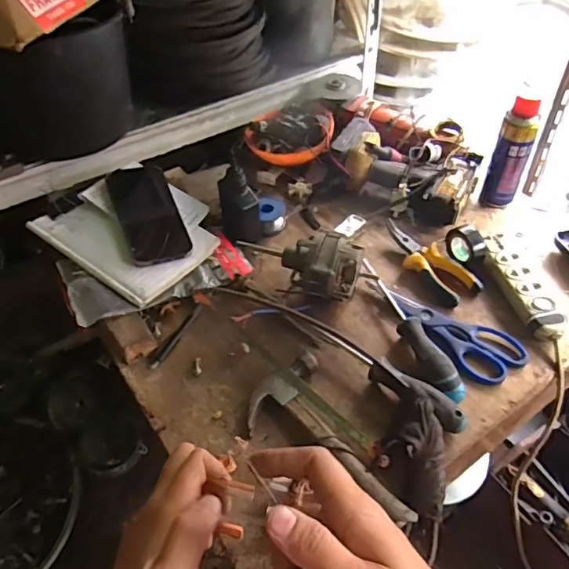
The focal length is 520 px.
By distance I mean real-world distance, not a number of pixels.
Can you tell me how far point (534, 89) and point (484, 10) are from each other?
220 millimetres

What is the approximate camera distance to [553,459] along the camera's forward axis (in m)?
0.78

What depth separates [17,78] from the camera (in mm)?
699

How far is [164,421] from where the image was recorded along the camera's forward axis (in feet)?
1.84

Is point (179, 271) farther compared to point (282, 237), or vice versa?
point (282, 237)

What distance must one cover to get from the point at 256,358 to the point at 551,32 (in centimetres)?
91.4

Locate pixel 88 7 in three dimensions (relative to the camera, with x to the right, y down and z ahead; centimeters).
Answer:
(-22.8, -32.2, 60.1)

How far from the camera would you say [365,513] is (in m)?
0.26

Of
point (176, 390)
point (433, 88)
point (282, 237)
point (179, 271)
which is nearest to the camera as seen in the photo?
point (176, 390)

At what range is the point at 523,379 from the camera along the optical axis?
1.930ft

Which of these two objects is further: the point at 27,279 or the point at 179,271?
the point at 27,279

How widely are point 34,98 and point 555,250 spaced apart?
760 mm

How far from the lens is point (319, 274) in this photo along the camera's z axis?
628 millimetres

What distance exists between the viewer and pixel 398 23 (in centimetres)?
99.3

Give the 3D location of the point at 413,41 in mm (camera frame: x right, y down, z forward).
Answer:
(243, -458, 975)

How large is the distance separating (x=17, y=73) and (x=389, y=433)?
0.66 m

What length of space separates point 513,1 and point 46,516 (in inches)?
50.22

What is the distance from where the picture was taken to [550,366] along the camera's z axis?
23.46 inches

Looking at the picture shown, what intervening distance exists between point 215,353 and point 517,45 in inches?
34.27

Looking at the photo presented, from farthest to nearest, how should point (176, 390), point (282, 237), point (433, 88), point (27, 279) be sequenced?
point (433, 88)
point (27, 279)
point (282, 237)
point (176, 390)

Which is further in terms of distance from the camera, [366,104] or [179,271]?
[366,104]

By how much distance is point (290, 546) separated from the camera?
0.24 metres

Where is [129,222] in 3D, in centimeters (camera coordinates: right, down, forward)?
(-34.7, -14.0, 115.7)
